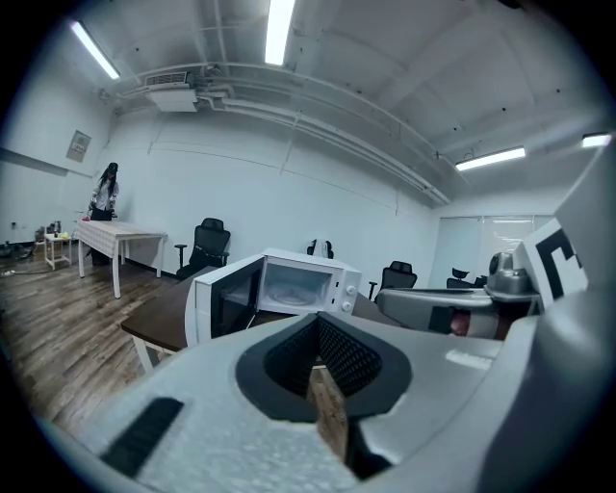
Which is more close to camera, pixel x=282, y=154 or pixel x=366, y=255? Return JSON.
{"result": "pixel x=282, y=154"}
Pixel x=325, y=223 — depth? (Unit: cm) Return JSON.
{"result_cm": 245}
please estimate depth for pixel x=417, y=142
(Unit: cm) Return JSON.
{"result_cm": 213}
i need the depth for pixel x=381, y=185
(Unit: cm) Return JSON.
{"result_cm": 274}
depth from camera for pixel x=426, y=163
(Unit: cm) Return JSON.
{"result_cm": 252}
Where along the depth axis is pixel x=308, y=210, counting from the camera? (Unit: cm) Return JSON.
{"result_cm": 236}
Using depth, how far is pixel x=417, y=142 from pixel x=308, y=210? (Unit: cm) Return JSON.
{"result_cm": 258}
